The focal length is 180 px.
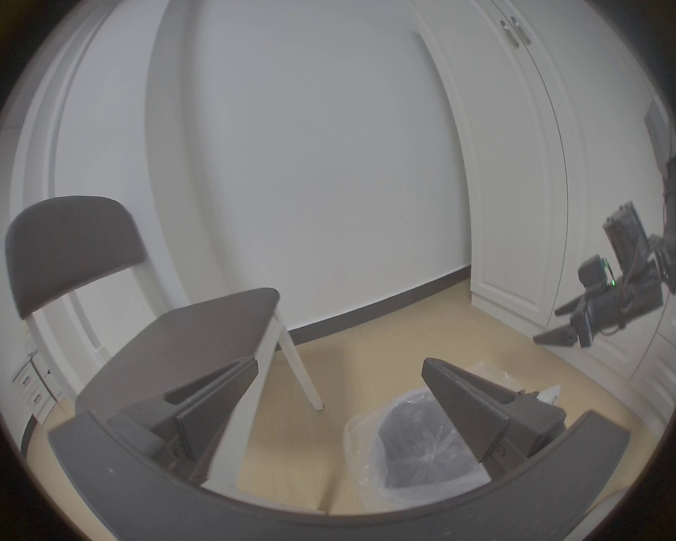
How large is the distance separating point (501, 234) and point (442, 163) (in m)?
0.487

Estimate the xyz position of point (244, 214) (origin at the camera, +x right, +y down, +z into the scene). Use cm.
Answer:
(-36.3, -22.0, 64.1)

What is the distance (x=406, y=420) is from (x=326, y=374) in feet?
1.384

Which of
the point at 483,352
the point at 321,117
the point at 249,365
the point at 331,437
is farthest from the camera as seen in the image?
the point at 321,117

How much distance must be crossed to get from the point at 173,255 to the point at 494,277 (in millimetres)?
1114

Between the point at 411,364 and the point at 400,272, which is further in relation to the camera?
the point at 400,272

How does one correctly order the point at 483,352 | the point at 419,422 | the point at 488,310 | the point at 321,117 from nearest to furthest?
the point at 419,422
the point at 483,352
the point at 321,117
the point at 488,310

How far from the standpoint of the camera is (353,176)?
0.699m

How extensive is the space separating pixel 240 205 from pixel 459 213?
1.082 m

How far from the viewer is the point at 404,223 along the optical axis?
807 millimetres

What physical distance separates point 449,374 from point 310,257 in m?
0.711

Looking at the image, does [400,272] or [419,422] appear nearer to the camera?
[419,422]

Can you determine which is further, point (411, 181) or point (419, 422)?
point (411, 181)

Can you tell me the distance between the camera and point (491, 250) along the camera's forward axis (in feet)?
1.924

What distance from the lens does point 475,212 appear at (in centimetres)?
61.3

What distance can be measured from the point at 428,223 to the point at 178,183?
106.5cm

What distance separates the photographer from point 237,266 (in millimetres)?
687

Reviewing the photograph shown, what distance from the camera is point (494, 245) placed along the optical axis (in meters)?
0.568

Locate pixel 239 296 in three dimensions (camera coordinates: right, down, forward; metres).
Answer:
(-0.211, 0.055, 0.361)

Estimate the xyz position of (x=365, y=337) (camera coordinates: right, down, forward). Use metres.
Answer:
(0.126, 0.306, 0.793)

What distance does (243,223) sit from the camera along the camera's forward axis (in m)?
0.649

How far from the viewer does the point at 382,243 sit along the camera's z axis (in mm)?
809

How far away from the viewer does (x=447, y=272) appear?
0.948 meters
